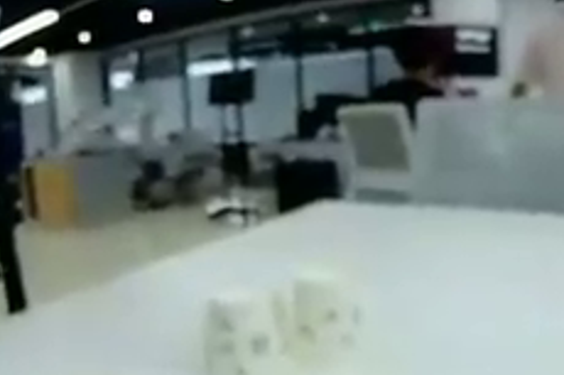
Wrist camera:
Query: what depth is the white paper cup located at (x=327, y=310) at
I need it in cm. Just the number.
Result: 43.5
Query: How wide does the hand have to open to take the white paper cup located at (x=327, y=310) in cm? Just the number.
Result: 6.2
